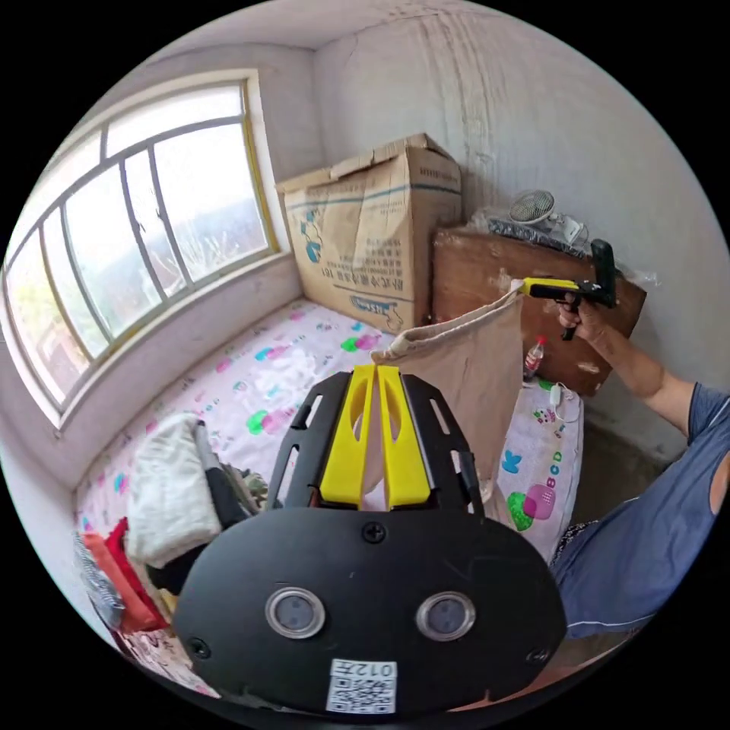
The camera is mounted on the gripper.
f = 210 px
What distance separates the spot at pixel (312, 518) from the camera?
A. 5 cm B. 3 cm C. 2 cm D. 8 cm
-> A. 5 cm
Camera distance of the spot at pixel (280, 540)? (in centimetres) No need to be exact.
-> 4 cm.
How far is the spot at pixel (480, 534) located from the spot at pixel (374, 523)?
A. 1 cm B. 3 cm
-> B. 3 cm
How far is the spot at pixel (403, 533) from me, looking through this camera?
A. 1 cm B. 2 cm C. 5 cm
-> C. 5 cm
